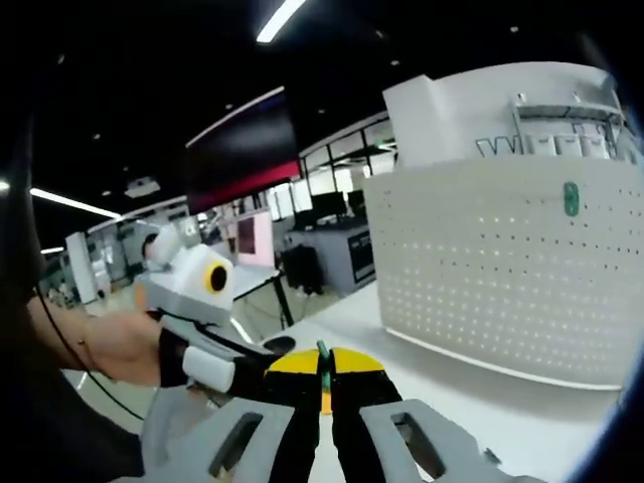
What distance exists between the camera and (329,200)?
310.1 centimetres

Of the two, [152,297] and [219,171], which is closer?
[152,297]

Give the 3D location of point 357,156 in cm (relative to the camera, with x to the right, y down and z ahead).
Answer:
(65.4, -190.6, 406.3)

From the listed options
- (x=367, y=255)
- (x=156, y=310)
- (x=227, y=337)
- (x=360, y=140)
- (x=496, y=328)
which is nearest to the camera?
(x=156, y=310)

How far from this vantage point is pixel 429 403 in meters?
0.261

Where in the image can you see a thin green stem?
[323, 350]

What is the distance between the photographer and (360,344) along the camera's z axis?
1.556 feet

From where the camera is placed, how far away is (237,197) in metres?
0.731

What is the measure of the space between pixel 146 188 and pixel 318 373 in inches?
225.65

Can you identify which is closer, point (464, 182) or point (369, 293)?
point (464, 182)

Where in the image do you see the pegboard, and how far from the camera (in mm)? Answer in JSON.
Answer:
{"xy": [493, 272], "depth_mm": 256}

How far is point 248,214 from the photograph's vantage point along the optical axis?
2.926ft

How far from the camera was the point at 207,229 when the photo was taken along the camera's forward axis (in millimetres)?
4460

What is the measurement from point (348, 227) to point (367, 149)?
7.183 ft

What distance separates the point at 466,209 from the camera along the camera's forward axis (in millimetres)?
273

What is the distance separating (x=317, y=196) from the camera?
10.038 ft

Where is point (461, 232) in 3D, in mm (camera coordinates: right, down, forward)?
(216, -26, 291)

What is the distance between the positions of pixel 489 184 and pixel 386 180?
0.198m

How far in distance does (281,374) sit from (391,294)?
419mm
